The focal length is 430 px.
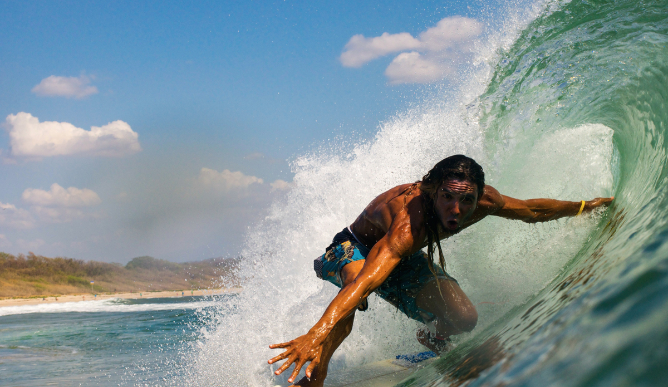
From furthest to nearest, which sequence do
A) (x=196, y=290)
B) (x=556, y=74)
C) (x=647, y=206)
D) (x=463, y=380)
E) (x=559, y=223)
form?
(x=196, y=290), (x=556, y=74), (x=559, y=223), (x=647, y=206), (x=463, y=380)

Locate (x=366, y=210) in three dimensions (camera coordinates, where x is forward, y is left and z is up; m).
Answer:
(3.23, -0.24, -0.13)

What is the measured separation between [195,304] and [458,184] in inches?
1247

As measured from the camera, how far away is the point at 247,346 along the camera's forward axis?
16.6 ft

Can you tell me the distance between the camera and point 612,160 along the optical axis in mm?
4367

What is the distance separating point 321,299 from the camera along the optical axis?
207 inches

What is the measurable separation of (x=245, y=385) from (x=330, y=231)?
9.43 feet

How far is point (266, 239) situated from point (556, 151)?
4.73m

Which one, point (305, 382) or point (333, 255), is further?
point (333, 255)

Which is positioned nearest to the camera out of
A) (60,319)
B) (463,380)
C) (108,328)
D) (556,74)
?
(463,380)

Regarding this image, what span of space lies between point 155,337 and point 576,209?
1170cm

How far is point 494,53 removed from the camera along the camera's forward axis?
5199 mm

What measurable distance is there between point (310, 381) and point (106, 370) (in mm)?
6010

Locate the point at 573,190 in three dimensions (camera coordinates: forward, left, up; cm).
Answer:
(452, -251, 3)

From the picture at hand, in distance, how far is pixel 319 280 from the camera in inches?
244

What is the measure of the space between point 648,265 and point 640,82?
10.9 feet

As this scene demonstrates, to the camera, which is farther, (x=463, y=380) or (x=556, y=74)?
(x=556, y=74)

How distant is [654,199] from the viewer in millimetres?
2105

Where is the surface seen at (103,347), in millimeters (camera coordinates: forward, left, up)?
(10484, 5601, -3739)

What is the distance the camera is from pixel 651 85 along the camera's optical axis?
3500 millimetres

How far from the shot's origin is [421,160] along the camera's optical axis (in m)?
5.97

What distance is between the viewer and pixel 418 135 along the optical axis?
6.55 m

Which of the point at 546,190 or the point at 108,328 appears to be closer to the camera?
the point at 546,190
